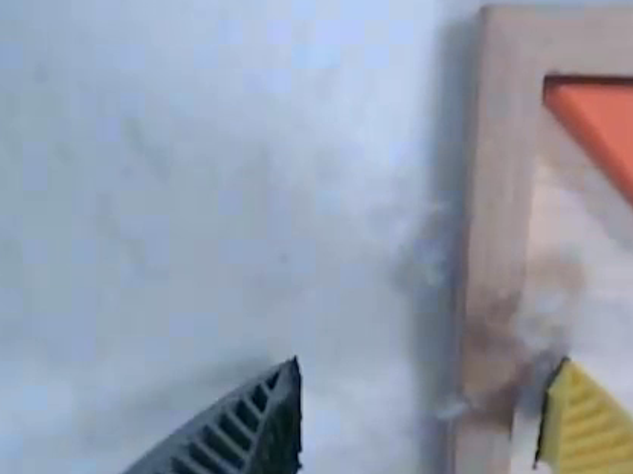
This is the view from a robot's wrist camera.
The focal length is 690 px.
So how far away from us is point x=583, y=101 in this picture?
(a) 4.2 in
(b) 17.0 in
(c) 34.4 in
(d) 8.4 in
(a) 4.2 in
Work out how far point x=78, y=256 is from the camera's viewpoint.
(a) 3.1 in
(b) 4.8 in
(b) 4.8 in
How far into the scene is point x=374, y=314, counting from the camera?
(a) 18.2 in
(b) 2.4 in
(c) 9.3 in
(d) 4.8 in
(d) 4.8 in
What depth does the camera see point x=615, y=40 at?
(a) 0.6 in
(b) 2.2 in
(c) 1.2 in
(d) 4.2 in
(d) 4.2 in
